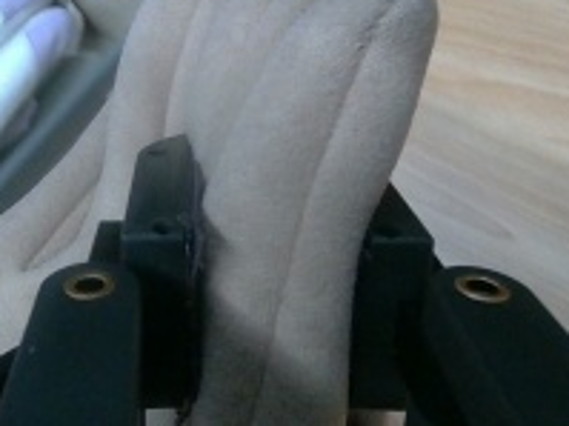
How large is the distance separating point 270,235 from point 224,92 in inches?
1.05

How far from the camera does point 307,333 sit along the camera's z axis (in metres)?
0.081

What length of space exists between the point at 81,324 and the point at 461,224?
0.216m

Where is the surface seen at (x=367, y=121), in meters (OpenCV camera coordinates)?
(0.010, -0.012, 0.081)

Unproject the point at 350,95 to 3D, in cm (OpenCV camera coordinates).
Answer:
(0.8, -1.5, 8.0)

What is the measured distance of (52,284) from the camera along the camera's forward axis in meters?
0.070

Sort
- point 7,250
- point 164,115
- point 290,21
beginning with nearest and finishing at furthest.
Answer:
1. point 290,21
2. point 164,115
3. point 7,250

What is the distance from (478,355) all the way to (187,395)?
37 millimetres

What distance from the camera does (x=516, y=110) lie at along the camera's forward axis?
11.00 inches

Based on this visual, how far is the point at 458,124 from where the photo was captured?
0.921 feet

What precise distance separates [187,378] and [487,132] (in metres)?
0.225

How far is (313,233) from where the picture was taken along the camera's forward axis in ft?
0.265

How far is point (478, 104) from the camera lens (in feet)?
0.929

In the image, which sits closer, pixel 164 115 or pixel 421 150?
pixel 164 115

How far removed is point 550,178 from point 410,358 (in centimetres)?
20.5

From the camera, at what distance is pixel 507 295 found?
0.076 meters

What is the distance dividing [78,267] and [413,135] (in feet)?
0.745

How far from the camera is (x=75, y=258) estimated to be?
13.4cm

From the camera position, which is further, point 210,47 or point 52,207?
point 52,207

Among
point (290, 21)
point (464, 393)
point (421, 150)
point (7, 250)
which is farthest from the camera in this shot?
point (421, 150)

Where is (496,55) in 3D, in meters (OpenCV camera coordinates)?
(0.094, -0.072, 0.293)

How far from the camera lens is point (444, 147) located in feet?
0.907
